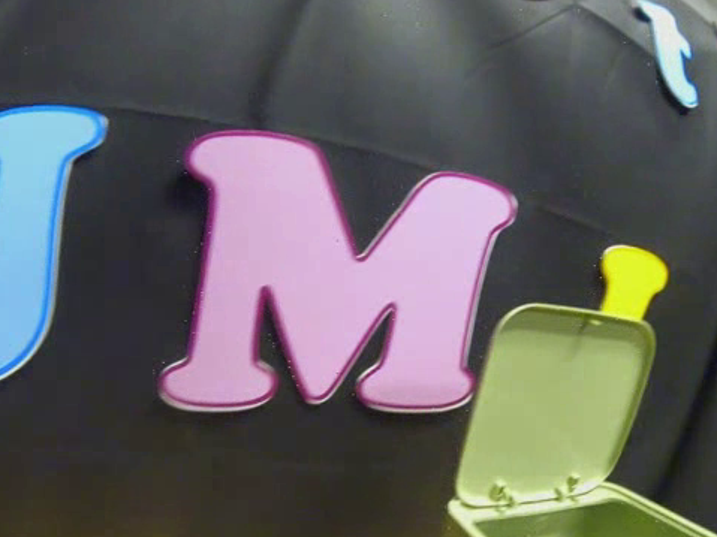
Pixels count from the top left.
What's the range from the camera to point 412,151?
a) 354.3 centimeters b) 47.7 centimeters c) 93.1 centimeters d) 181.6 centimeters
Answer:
b
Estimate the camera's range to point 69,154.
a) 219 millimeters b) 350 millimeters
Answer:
b
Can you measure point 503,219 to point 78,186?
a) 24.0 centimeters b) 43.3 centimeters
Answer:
b
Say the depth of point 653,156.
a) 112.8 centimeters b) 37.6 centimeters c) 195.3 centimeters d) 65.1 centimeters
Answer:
d
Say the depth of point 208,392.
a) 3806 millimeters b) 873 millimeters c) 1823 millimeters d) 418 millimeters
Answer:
d
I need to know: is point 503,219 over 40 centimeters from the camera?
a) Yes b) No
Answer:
a
